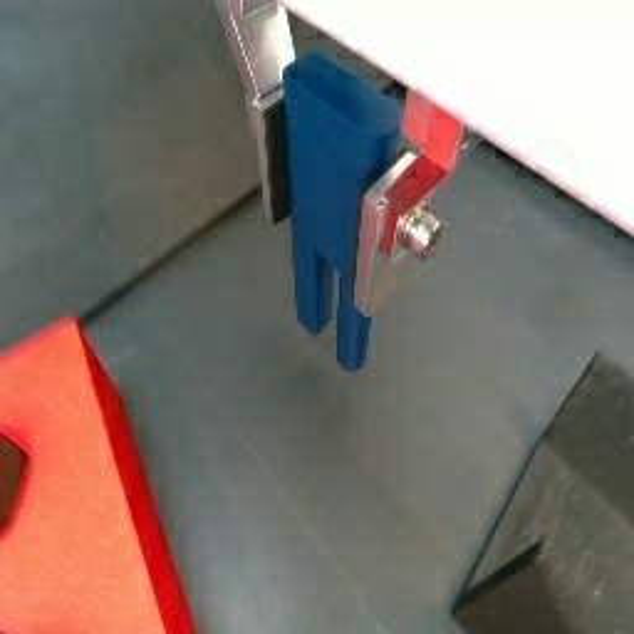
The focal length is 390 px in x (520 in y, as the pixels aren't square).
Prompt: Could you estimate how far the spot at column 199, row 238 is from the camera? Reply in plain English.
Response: From the viewpoint of this photo, the spot at column 199, row 238 is 257 mm away.

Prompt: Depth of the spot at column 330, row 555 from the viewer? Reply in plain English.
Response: The camera sees the spot at column 330, row 555 at a depth of 169 mm.

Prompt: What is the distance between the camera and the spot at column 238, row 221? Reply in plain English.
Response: The estimated depth of the spot at column 238, row 221 from the camera is 265 mm.

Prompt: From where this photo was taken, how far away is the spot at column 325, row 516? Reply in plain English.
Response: The depth of the spot at column 325, row 516 is 177 mm.

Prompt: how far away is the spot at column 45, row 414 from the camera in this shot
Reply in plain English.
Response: The spot at column 45, row 414 appears at a camera distance of 144 mm.

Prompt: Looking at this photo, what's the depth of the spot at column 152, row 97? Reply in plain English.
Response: The spot at column 152, row 97 is at a depth of 231 mm.

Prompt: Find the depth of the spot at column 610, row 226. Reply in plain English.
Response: The spot at column 610, row 226 is at a depth of 264 mm.

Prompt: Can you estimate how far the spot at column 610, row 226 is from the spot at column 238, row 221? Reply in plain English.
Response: The distance from the spot at column 238, row 221 to the spot at column 610, row 226 is 256 mm.

